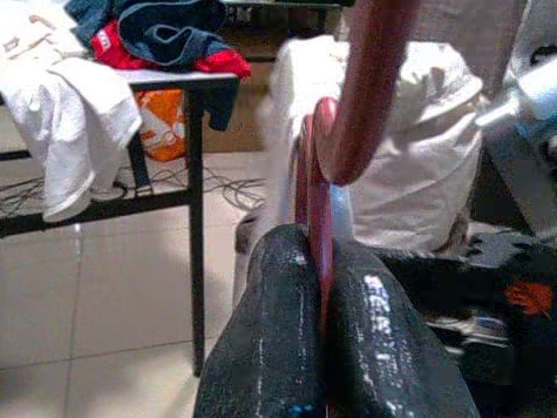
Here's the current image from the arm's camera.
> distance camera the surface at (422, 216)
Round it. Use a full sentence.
Seen from the camera, the surface at (422, 216) lies at a depth of 83 centimetres.
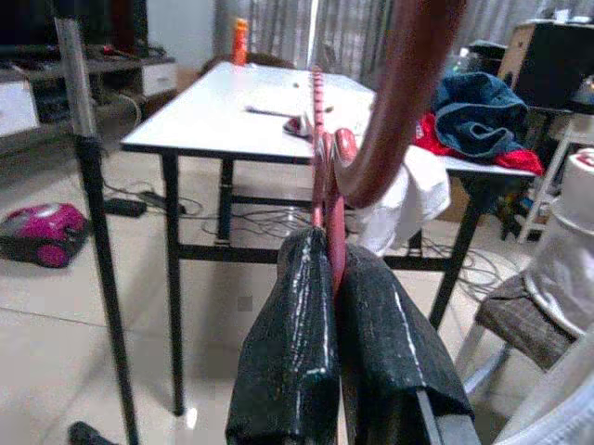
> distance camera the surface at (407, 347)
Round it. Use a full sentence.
Seen from the camera, the surface at (407, 347) lies at a depth of 6 centimetres.
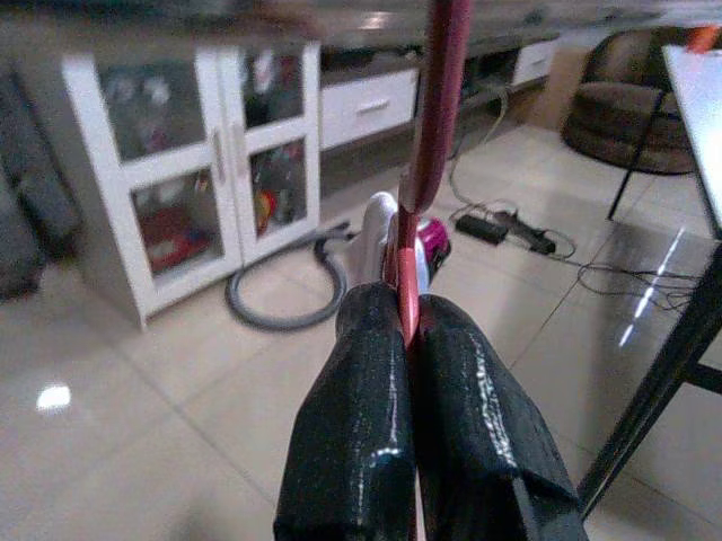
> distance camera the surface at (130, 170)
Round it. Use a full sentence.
Seen from the camera, the surface at (130, 170) lies at a depth of 102 centimetres.
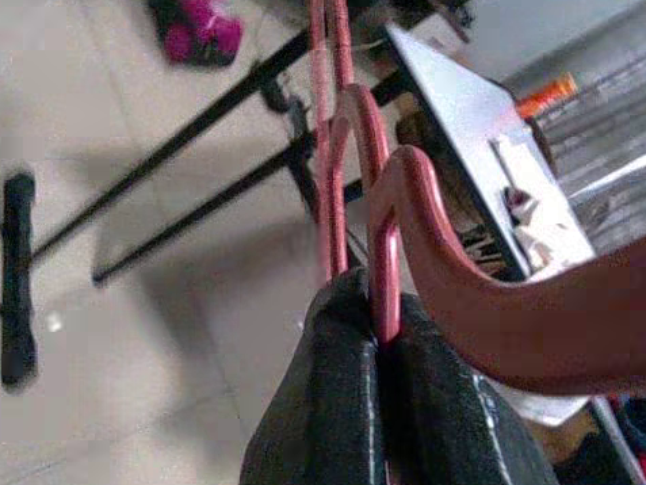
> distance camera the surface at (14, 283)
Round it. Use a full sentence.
Seen from the camera, the surface at (14, 283) lies at a depth of 85 centimetres.
